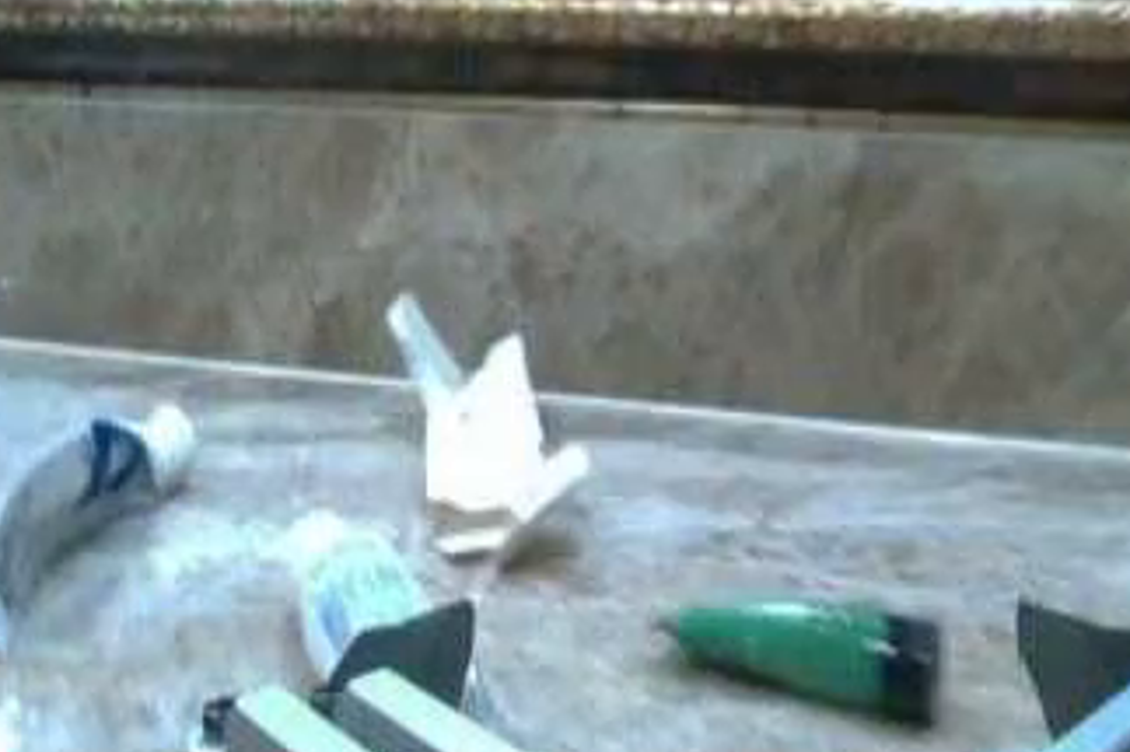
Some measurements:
Which is at less depth: the packet or the green tube?
=> green tube
Longest visible extent of the green tube in inches?
=> 3.7
How far from the packet is the green tube in inches?
=> 8.0
